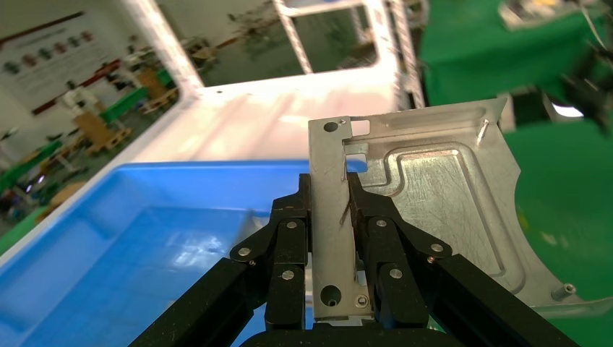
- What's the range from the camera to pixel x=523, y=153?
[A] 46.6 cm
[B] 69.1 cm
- [B]
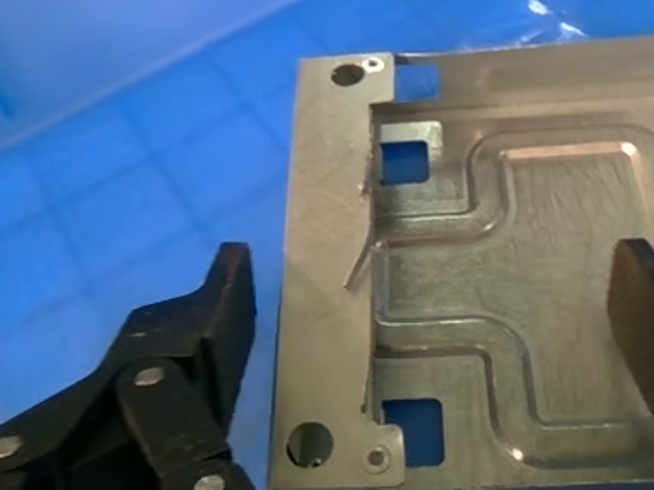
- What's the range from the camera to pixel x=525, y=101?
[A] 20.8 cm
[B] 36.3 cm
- [A]
